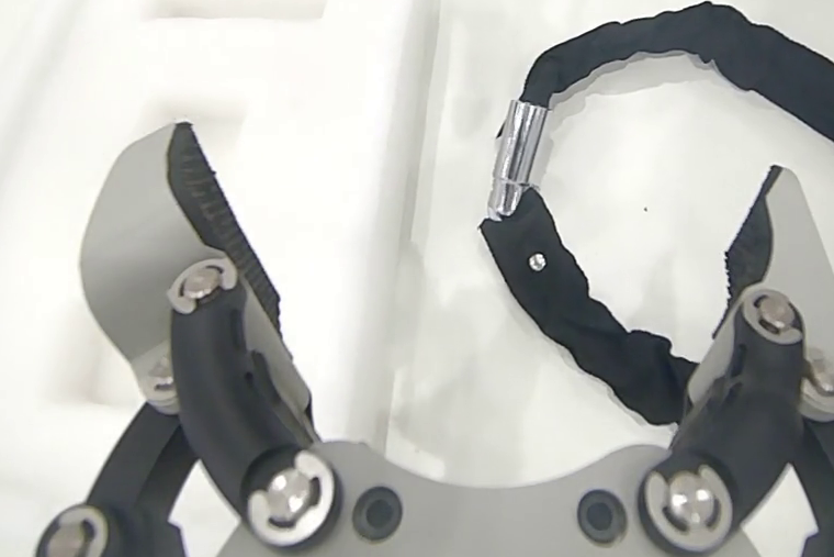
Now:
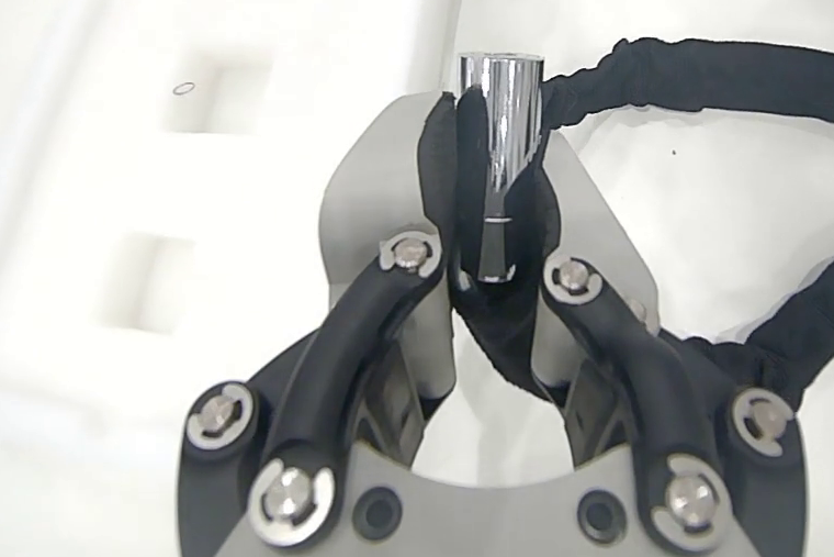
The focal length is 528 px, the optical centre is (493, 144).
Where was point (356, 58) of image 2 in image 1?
[332, 116]
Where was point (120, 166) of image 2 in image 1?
[75, 227]
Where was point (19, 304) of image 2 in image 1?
out of view
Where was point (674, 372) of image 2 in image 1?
on the gripper
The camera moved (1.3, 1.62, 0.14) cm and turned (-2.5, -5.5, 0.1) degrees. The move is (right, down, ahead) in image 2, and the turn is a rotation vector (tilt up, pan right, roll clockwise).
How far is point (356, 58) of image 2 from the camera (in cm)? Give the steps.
Same point in image 1: (332, 116)
Lens distortion: small
With the camera's turn undone = (332, 116) rotated by (2.5, 5.5, -0.1) degrees = (386, 94)
Parallax in y = 94 - 58 = 36 px
Pixels from centre = 94 - 144 = -50 px
Depth = (focal length * move down - pixels from centre * move ahead) / parallax = (528 * 1.62 - (-50) * 0.14) / 36 = (855.36 - (-7)) / 36 = 862.36 / 36 = 24.0 cm
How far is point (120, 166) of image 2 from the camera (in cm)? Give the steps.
Same point in image 1: (75, 227)
Lens distortion: too large to triangulate
Estimated depth ≈ 24.0 cm
